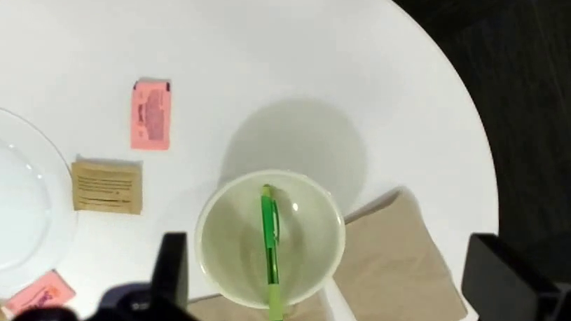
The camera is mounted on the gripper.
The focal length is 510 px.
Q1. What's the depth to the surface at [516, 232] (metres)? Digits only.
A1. 1.426

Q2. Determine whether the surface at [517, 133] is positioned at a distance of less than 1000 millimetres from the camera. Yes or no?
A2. No

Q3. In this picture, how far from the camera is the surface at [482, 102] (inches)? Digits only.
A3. 52.1

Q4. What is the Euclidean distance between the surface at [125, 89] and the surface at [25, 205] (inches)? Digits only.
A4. 5.6

